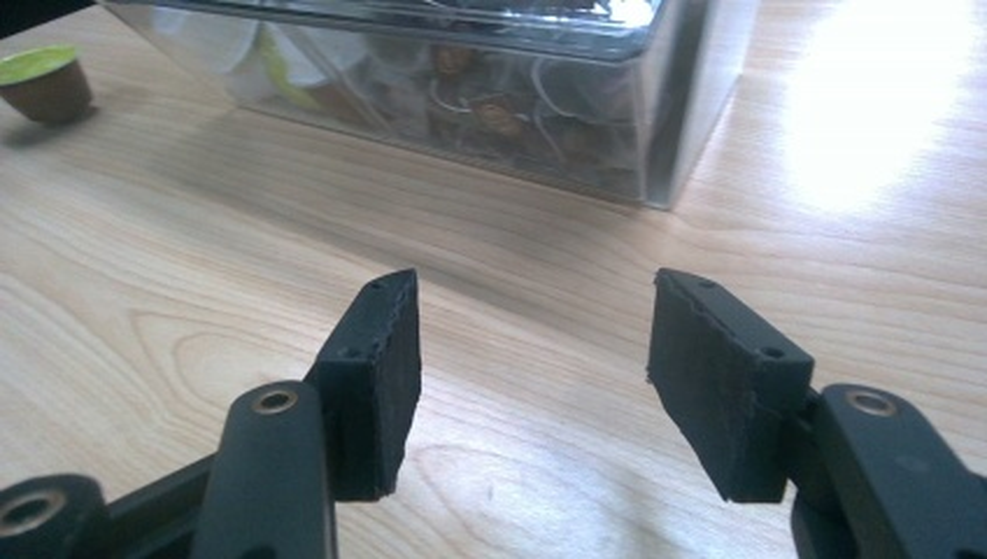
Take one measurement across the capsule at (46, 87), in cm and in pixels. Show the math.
Physical size ≈ 4.3 cm
Opposite edges: (46, 47), (46, 122)
Size in the image = 122 - 47 = 75 px
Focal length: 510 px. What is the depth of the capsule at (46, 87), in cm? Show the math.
Distance = focal length * physical size / size in the image = 510 * 4.3 / 75 = 29.2 cm
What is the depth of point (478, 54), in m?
0.15
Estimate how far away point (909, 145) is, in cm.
20.5
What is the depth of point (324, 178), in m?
0.24
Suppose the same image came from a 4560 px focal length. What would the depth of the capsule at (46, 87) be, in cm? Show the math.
Distance = focal length * physical size / size in the image = 4560 * 4.3 / 75 = 261.4 cm
